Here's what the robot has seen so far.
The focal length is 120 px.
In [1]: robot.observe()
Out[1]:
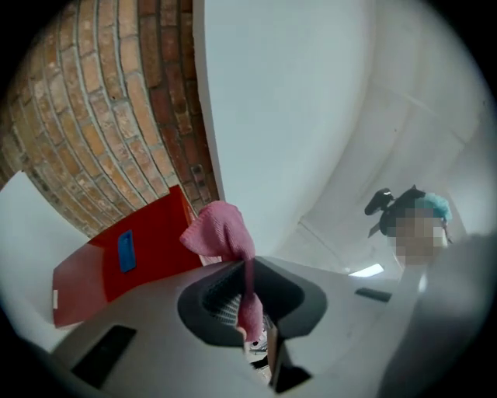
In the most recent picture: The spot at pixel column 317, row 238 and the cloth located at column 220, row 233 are 236.4 cm apart.
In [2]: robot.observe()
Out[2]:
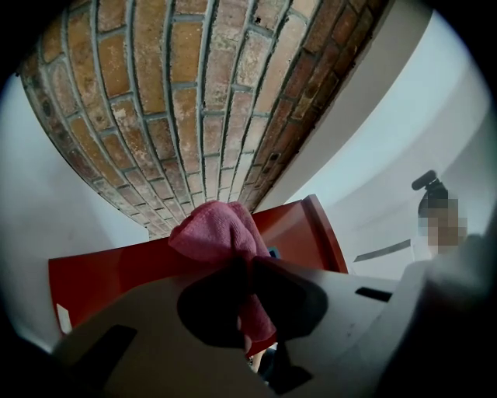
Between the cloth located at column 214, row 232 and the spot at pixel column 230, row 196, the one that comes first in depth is the cloth located at column 214, row 232.
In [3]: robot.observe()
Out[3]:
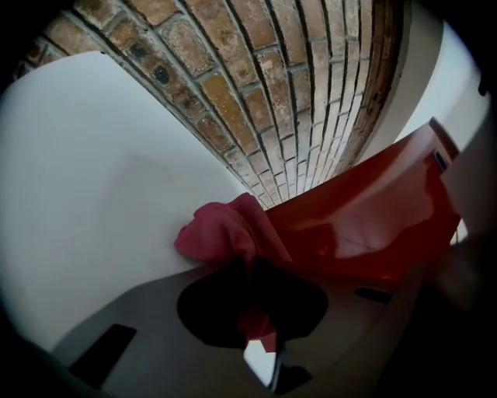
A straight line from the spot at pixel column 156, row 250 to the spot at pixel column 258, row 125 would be 32.0 cm long.
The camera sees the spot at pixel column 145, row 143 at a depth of 10.9 cm.
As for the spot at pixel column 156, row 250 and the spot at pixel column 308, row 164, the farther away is the spot at pixel column 308, row 164.
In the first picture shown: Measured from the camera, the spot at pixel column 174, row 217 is 18.3 cm away.
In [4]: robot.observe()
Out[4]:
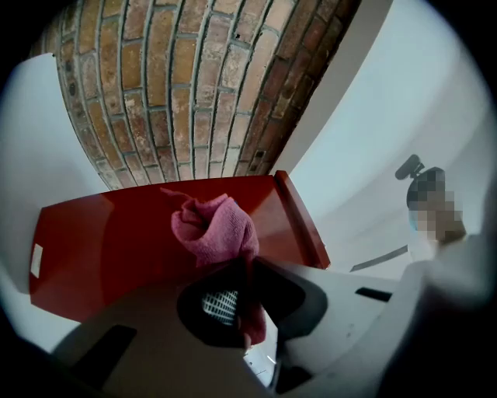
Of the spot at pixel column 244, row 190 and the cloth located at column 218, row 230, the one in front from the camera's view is the cloth located at column 218, row 230.
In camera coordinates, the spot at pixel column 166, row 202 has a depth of 13.9 cm.
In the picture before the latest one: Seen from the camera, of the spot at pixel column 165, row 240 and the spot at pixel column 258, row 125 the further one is the spot at pixel column 258, row 125.
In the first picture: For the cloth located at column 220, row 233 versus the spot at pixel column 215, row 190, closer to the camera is the cloth located at column 220, row 233.
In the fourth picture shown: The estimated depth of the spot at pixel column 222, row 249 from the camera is 9.9 cm.
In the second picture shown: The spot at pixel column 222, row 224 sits 10.5 cm from the camera.
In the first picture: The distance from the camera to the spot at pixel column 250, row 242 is 10.9 cm.
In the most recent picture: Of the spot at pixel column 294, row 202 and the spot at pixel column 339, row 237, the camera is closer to the spot at pixel column 294, row 202.
